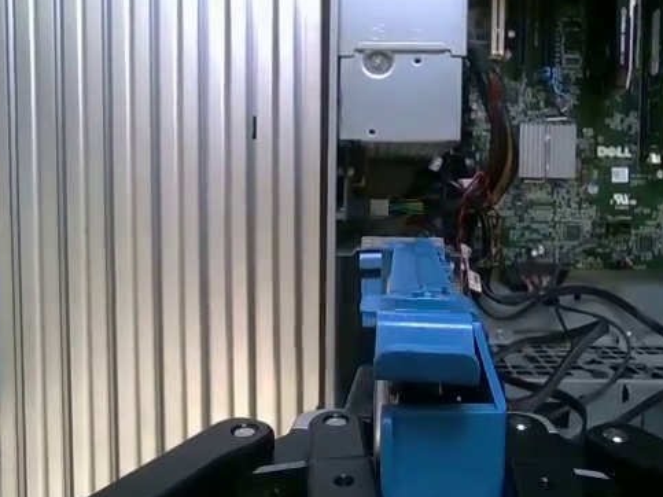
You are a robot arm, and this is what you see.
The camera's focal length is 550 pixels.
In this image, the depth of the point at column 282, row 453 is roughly 10.8 cm.
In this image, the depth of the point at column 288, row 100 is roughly 44.6 cm.
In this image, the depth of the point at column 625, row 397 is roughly 34.2 cm.
